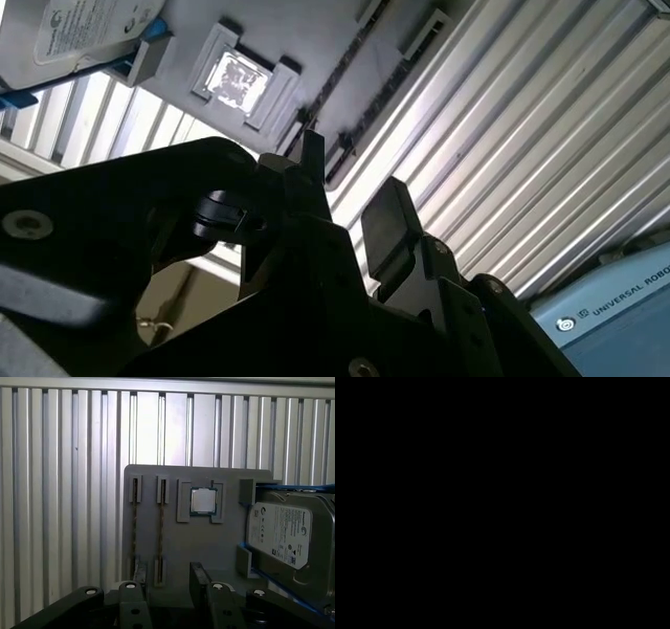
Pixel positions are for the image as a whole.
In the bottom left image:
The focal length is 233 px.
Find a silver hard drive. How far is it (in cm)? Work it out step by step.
Pixel: (290, 542)
Endpoints: (293, 491), (293, 595)
Apparent size = 595 - 491 = 104 px
Actual size ≈ 10.0 cm
Depth = focal length · actual size / apparent size = 233 · 10.0 / 104 = 22.4 cm
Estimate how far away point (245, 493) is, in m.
0.304
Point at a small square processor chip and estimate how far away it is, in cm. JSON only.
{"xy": [203, 500], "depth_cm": 30.8}
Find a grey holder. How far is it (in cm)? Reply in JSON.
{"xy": [200, 547], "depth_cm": 32.3}
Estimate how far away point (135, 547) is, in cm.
31.8
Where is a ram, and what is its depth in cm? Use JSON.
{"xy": [160, 529], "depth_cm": 31.6}
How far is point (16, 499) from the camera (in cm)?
31.7
